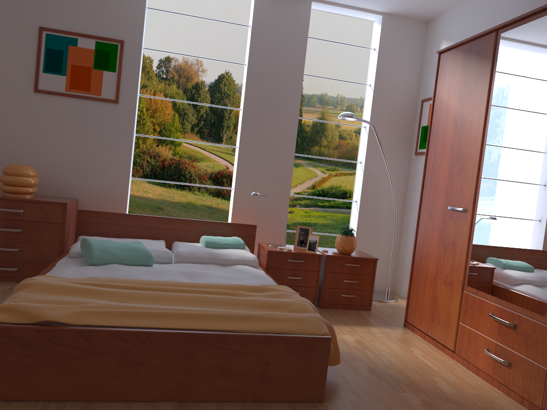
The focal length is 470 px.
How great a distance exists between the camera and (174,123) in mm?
6048

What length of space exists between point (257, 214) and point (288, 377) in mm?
2292

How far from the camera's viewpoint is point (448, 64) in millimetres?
3222

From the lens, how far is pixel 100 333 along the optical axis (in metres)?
1.88

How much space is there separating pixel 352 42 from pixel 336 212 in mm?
2234

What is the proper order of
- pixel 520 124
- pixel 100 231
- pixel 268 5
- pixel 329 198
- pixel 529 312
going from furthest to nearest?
pixel 329 198 → pixel 268 5 → pixel 100 231 → pixel 520 124 → pixel 529 312

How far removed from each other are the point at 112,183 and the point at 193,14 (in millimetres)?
3039

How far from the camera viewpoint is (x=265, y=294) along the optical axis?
99.6 inches

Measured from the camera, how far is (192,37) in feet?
19.7

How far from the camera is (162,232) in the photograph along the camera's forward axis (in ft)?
12.6

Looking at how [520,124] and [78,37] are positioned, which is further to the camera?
[78,37]

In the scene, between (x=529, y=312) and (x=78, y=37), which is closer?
(x=529, y=312)

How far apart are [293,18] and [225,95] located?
2.15 m

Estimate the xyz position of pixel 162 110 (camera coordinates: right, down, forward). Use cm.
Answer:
(-140, -119, 599)

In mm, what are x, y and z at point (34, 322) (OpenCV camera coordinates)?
(-937, 461, 1862)

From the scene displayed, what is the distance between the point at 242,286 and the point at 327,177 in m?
3.87

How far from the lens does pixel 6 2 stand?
3.69 metres

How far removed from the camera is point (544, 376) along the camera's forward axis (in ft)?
7.23

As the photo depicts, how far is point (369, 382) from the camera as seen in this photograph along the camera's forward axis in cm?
239

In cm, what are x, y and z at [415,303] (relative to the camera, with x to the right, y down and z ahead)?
(100, 70, 334)

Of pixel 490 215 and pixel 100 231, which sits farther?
pixel 100 231

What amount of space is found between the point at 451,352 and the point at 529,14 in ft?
6.44

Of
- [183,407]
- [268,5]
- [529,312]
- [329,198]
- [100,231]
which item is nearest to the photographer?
[183,407]
